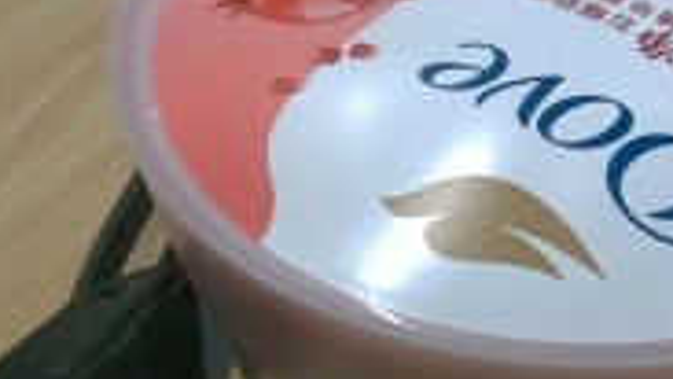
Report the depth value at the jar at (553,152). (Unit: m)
0.066 m
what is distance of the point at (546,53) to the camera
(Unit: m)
0.074 m
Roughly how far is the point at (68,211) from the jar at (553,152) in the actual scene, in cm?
24.7 cm
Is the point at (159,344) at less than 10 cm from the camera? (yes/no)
yes
